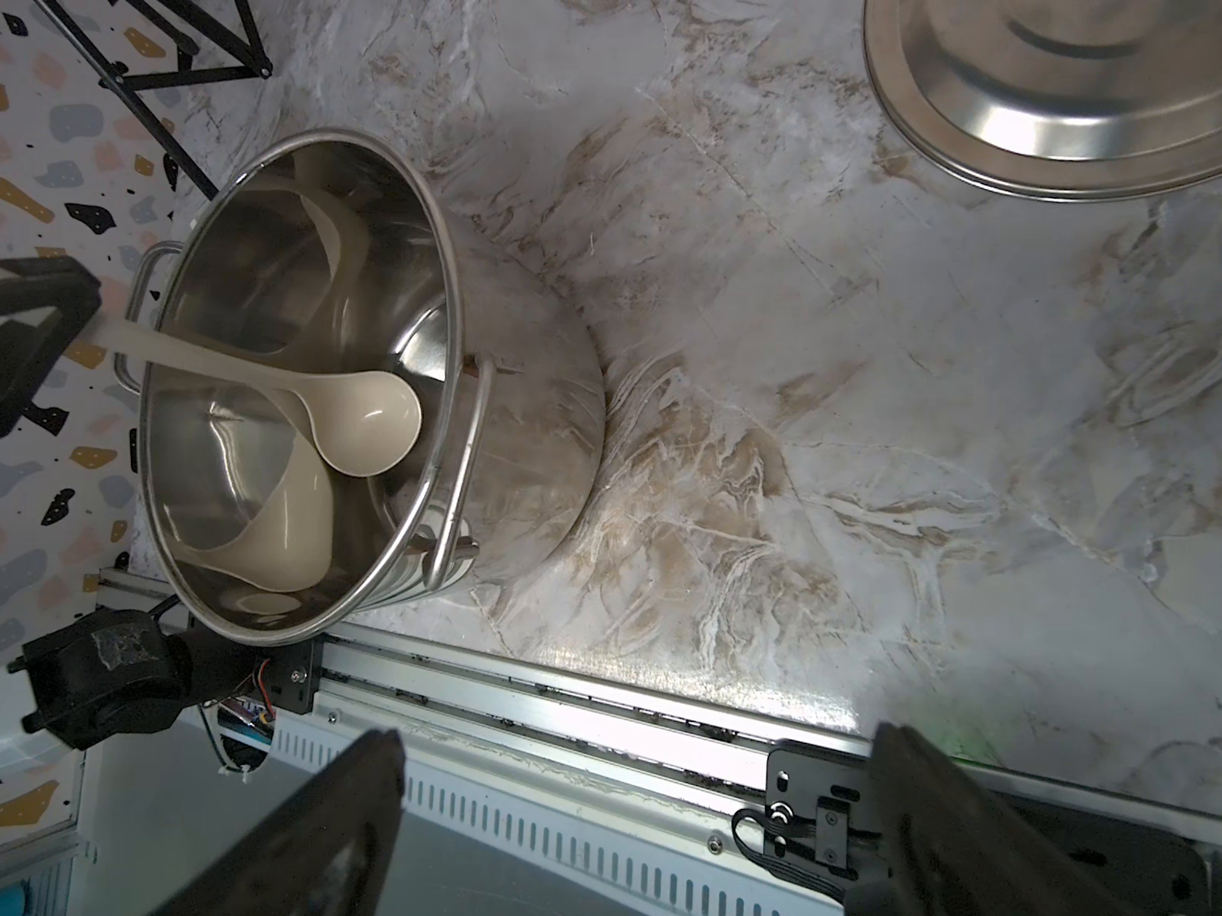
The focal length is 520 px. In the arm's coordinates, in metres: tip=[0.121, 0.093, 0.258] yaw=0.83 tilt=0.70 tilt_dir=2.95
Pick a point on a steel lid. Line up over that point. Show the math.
Steel lid: at (1050, 98)
Where the gripper would land: (805, 595)
Error right in the picture ≈ 0.138 m
Error up in the picture ≈ 0.259 m
Picture right, in the arm's axes = (cos(yaw), sin(yaw)) = (cos(0.83), sin(0.83)) = (0.675, 0.738)
Picture up, in the arm's axes = (-sin(yaw), cos(yaw)) = (-0.738, 0.675)
Move = error right * picture right + error up * picture up = 0.138 * (0.675, 0.738) + 0.259 * (-0.738, 0.675) = (-0.098, 0.277) m
Target = tip + move = (0.121, 0.093) + (-0.098, 0.277) = (0.023, 0.370) m
Length of the move = sqrt((-0.098)^2 + 0.277^2) = 0.294 m
Lined up before moving (within 0.02 m)? 0.294 >= 0.02, so no
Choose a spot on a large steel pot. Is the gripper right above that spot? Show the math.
Large steel pot: at (501, 360)
Where the gripper would land: (805, 595)
Error right in the picture ≈ -0.125 m
Error up in the picture ≈ 0.113 m
Picture right, in the arm's axes = (cos(yaw), sin(yaw)) = (cos(0.83), sin(0.83)) = (0.675, 0.738)
Picture up, in the arm's axes = (-sin(yaw), cos(yaw)) = (-0.738, 0.675)
Move = error right * picture right + error up * picture up = -0.125 * (0.675, 0.738) + 0.113 * (-0.738, 0.675) = (-0.168, -0.016) m
Target = tip + move = (0.121, 0.093) + (-0.168, -0.016) = (-0.047, 0.077) m
Length of the move = sqrt((-0.168)^2 + (-0.016)^2) = 0.169 m
Lined up (within 0.02 m)? 0.169 >= 0.02, so no
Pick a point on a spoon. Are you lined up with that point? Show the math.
Spoon: at (362, 409)
Where the gripper would land: (805, 595)
Error right in the picture ≈ -0.324 m
Error up in the picture ≈ 0.121 m
Picture right, in the arm's axes = (cos(yaw), sin(yaw)) = (cos(0.83), sin(0.83)) = (0.675, 0.738)
Picture up, in the arm's axes = (-sin(yaw), cos(yaw)) = (-0.738, 0.675)
Move = error right * picture right + error up * picture up = -0.324 * (0.675, 0.738) + 0.121 * (-0.738, 0.675) = (-0.308, -0.157) m
Target = tip + move = (0.121, 0.093) + (-0.308, -0.157) = (-0.187, -0.064) m
Length of the move = sqrt((-0.308)^2 + (-0.157)^2) = 0.346 m
Lined up (within 0.02 m)? 0.346 >= 0.02, so no
